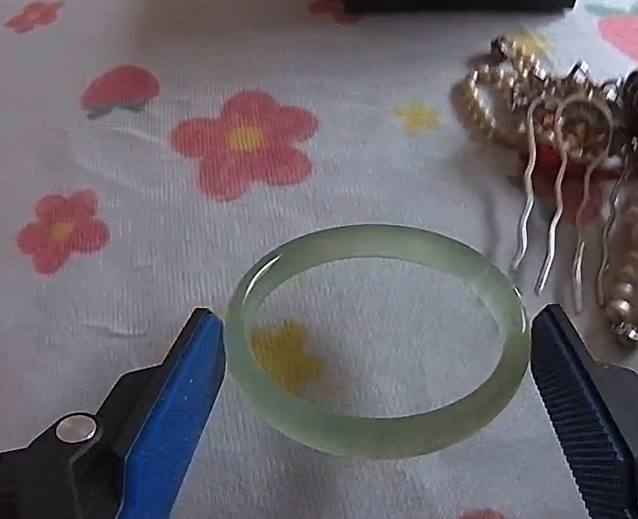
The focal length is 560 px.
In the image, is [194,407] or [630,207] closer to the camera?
[194,407]

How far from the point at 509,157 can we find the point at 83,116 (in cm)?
17.4

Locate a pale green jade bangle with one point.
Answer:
(381, 342)

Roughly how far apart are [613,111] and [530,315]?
0.095m

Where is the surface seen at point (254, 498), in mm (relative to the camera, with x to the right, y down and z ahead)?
(-17, 61, 134)

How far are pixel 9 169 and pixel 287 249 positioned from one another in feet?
0.433

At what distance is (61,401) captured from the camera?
14.7 cm

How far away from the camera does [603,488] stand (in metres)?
0.071

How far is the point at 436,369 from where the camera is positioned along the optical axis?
0.501 ft

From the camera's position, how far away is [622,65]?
23.3 cm

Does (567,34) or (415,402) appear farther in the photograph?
(567,34)

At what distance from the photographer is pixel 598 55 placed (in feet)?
0.777

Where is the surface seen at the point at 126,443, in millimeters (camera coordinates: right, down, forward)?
(-28, 28, 76)

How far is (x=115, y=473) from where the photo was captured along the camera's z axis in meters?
0.074

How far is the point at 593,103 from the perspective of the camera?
0.191 meters

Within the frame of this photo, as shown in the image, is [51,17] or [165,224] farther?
[51,17]

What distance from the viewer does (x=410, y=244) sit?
5.75 inches

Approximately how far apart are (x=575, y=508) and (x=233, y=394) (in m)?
0.097
